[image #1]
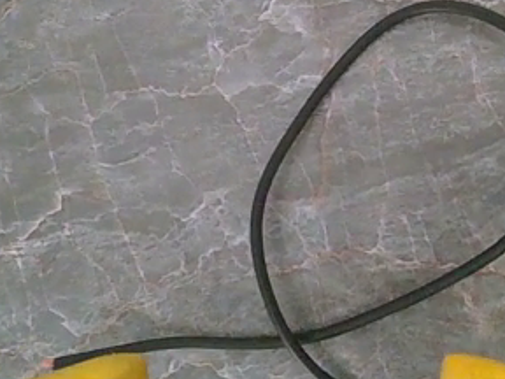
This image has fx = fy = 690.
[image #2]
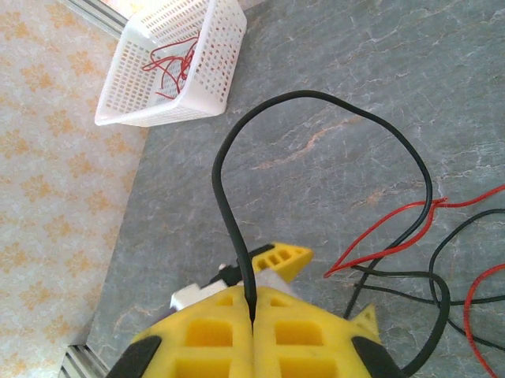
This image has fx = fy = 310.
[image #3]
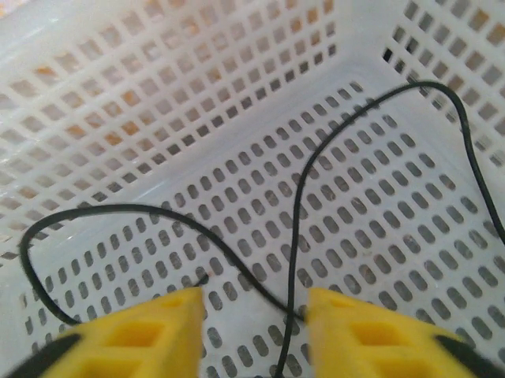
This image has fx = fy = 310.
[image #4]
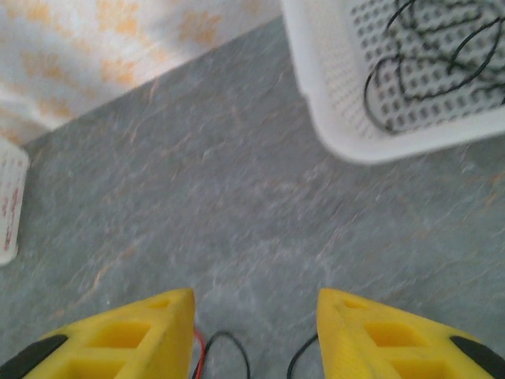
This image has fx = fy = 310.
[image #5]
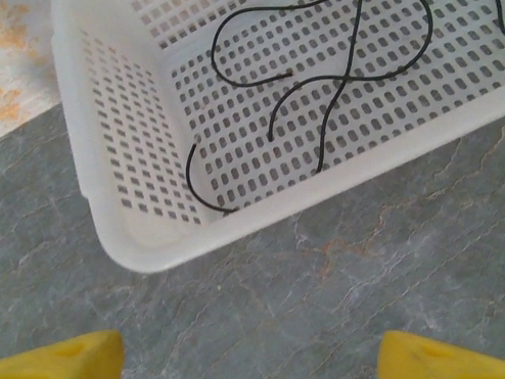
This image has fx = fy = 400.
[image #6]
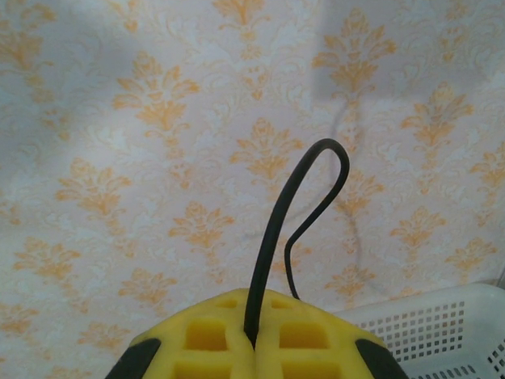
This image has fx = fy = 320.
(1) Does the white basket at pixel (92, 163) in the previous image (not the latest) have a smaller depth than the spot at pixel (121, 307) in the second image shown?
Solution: Yes
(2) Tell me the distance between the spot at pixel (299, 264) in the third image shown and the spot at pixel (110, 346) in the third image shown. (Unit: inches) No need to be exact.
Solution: 5 inches
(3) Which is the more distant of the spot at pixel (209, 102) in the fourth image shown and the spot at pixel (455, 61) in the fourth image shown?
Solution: The spot at pixel (209, 102) in the fourth image shown
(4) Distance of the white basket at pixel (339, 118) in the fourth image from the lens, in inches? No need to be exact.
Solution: 8 inches
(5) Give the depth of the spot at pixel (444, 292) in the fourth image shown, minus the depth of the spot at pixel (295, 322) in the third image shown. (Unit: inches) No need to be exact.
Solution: 3 inches
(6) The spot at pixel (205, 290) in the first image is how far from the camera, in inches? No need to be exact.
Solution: 8 inches
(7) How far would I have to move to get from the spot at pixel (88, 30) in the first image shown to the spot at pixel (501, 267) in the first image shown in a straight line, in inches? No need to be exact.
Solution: 5 inches
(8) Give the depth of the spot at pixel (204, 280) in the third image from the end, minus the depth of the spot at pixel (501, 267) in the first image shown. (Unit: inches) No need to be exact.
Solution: 6 inches
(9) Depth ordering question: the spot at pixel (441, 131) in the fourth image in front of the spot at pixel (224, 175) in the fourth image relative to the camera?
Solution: Yes
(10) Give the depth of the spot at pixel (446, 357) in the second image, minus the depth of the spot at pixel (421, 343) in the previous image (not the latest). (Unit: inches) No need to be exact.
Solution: 7 inches
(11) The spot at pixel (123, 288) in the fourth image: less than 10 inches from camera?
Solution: No
